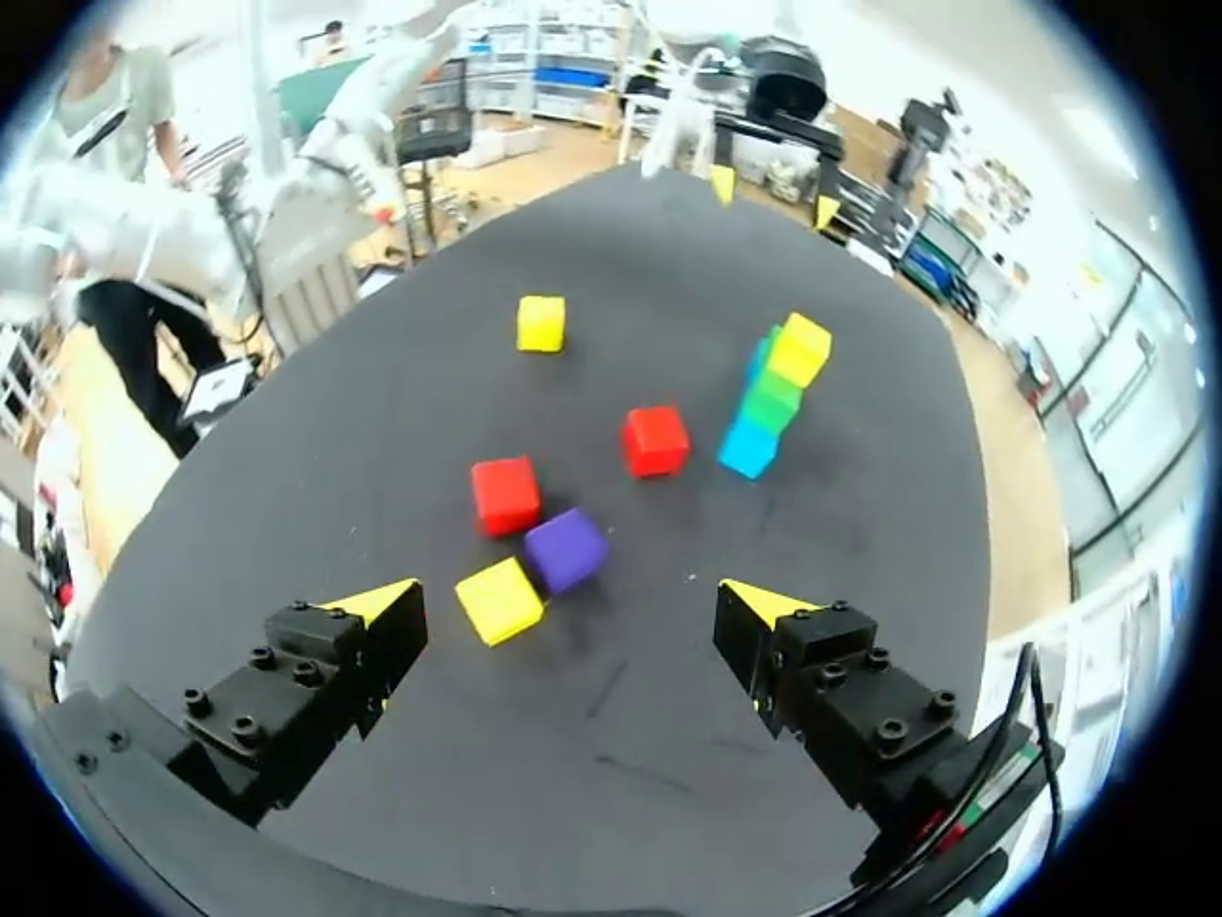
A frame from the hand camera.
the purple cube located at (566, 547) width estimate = 0.036 m.
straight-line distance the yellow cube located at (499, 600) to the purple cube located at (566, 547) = 0.041 m.
